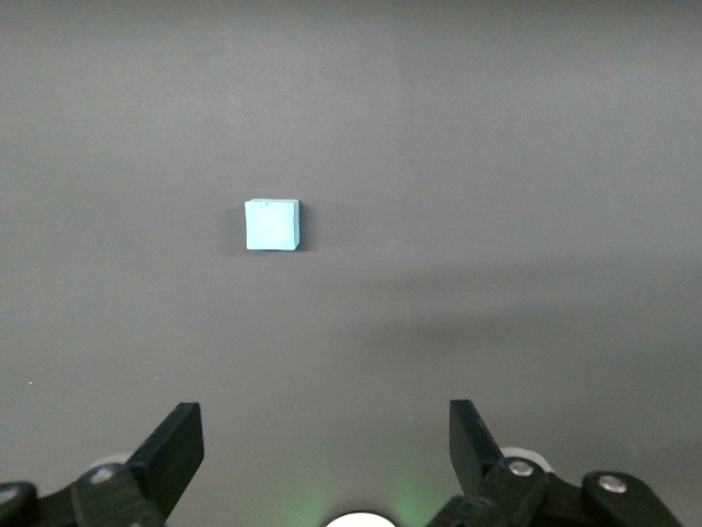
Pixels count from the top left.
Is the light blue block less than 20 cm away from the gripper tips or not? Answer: No.
